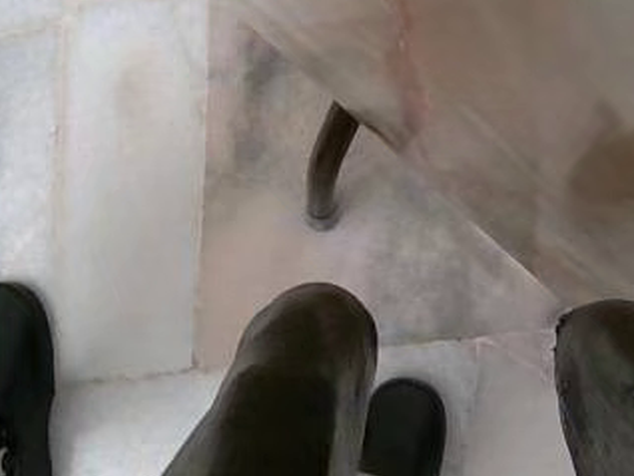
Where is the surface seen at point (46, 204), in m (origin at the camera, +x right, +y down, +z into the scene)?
(-0.217, -0.027, 0.693)

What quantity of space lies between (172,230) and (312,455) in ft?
2.019

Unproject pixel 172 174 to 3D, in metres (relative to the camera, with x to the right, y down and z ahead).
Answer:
(-0.114, -0.050, 0.672)

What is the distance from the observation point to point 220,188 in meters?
0.663

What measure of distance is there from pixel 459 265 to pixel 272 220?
0.153 metres

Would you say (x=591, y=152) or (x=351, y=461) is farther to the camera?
(x=591, y=152)

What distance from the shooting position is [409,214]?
633 mm

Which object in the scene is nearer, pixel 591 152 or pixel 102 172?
pixel 591 152

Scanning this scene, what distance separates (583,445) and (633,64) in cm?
6.6

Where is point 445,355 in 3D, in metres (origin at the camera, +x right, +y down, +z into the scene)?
(0.101, 0.093, 0.626)

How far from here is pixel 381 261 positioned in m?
0.637

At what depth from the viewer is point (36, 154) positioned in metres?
0.695

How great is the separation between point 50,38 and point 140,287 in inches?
8.46

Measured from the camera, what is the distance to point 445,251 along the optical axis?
2.057 feet

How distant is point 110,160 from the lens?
682 mm

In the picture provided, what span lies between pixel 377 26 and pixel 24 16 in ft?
1.812

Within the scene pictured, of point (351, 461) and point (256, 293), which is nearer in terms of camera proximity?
point (351, 461)

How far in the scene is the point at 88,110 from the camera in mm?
687

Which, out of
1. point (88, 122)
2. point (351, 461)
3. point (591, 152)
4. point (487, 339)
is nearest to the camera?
point (351, 461)

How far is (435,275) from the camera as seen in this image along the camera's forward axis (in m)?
0.628

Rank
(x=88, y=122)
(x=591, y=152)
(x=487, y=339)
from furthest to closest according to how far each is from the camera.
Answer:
(x=88, y=122) → (x=487, y=339) → (x=591, y=152)

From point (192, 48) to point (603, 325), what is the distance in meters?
0.614

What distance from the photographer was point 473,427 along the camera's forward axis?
2.041 feet
